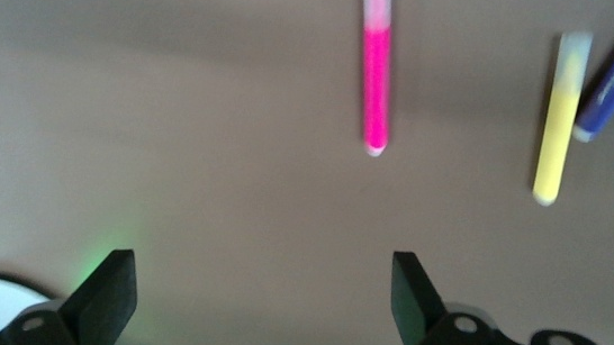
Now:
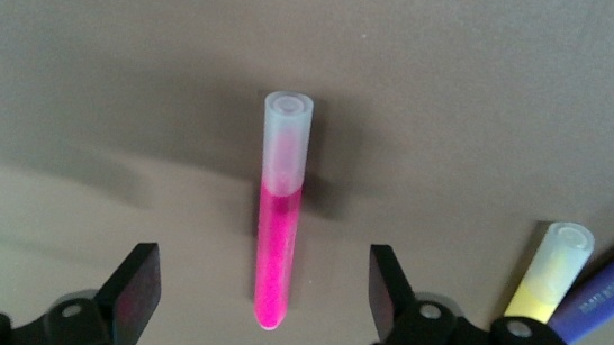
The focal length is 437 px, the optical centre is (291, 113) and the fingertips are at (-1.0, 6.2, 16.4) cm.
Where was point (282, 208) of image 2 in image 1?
[379, 42]
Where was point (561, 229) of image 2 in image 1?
[569, 39]
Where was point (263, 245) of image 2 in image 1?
[369, 76]
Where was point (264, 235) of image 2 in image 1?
[369, 68]
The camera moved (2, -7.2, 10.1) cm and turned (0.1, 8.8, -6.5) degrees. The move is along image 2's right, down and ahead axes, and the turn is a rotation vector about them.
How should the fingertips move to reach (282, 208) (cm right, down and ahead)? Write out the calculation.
Match in image 1: (379, 42)
Lens distortion: small
Corrected for the turn = (379, 42) rotated by (-0.1, -8.8, 6.5) degrees = (318, 51)
Disparity in y = 51 - 208 = -157 px
Pixels from centre = 51 - 113 = -62 px
Depth = (focal length × move down - pixels from centre × move ahead) / disparity = (437 × (-7.2) - (-62) × 10.1) / (-157) = (-3146.4 - (-626.2)) / (-157) = -2520.2 / (-157) = 16.1 cm
Right of the camera = (x - centre x) × depth / focal length = (282 - 291) × 16.1 / 437 = -0.3 cm
Down from the camera = (y - centre y) × depth / focal length = (208 - 113) × 16.1 / 437 = 3.5 cm
From the fingertips = (right, down, depth) - fingertips = (-0.3, 3.5, 16.1) - (-1.0, 6.2, 16.4) = (0.7, -2.7, -0.3) cm
Would the fingertips close on that exact spot? no
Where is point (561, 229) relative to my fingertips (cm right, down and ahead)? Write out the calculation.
Match in image 1: (569, 39)
Lens distortion: small
Corrected for the turn = (569, 39) rotated by (-0.1, -8.8, 6.5) degrees = (488, 71)
Disparity in y = 71 - 229 = -158 px
Pixels from centre = 71 - 113 = -42 px
Depth = (focal length × move down - pixels from centre × move ahead) / disparity = (437 × (-7.2) - (-42) × 10.1) / (-158) = (-3146.4 - (-424.2)) / (-158) = -2722.2 / (-158) = 17.2 cm
Right of the camera ≈ 10.7 cm
Down from the camera ≈ 4.7 cm
From the fingertips = (right, down, depth) - fingertips = (10.7, 4.7, 17.2) - (-1.0, 6.2, 16.4) = (11.7, -1.5, 0.8) cm
Would the fingertips close on that exact spot? no
